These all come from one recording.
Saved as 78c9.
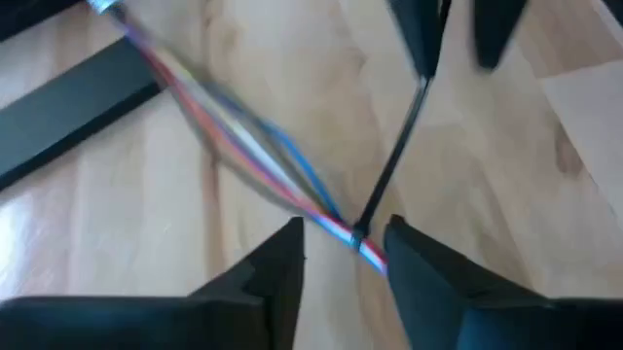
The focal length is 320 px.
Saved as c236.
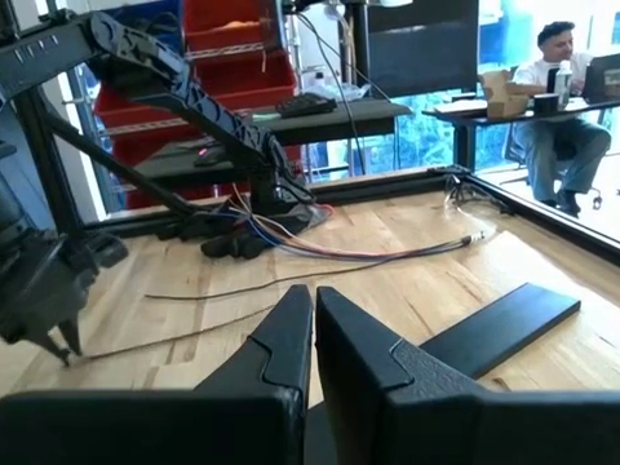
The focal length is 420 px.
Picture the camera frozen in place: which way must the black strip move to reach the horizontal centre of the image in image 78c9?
Right.
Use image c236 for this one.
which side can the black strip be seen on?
Right.
